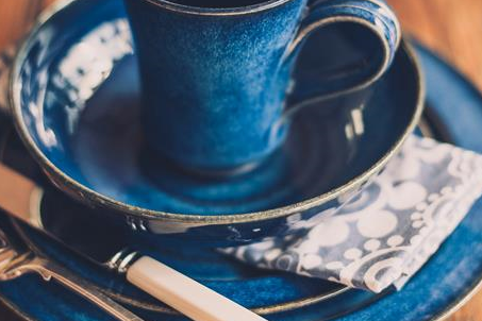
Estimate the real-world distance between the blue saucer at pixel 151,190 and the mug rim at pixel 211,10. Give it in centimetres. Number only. 9.5
